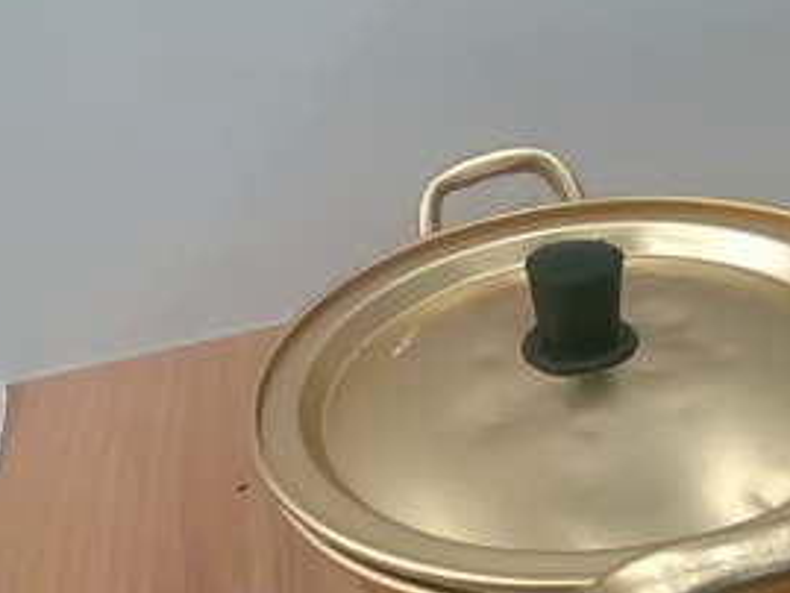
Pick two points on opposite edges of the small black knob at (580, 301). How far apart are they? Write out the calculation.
Actual size ≈ 3.1 cm
Edges: (580, 242), (580, 371)
Size in the image = 371 - 242 = 129 px
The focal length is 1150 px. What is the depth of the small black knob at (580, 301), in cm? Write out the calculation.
Depth = focal length · actual size / size in the image = 1150 · 3.1 / 129 = 27.6 cm
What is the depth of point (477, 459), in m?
0.259
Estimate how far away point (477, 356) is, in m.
0.291
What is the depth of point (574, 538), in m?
0.234
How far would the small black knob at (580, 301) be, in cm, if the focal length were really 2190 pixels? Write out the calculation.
Depth = focal length · actual size / size in the image = 2190 · 3.1 / 129 = 52.6 cm
